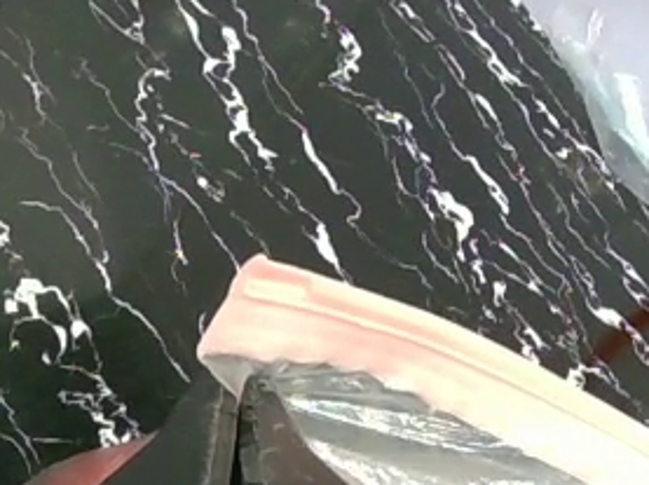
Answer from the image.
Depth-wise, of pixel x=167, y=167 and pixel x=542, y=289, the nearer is pixel x=167, y=167.
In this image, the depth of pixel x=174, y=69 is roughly 57.2 centimeters.
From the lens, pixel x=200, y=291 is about 49.3 centimeters away.
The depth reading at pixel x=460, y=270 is 61.5 centimeters.
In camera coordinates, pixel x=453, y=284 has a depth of 60.5 centimeters.
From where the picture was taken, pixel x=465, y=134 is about 70.1 centimeters away.
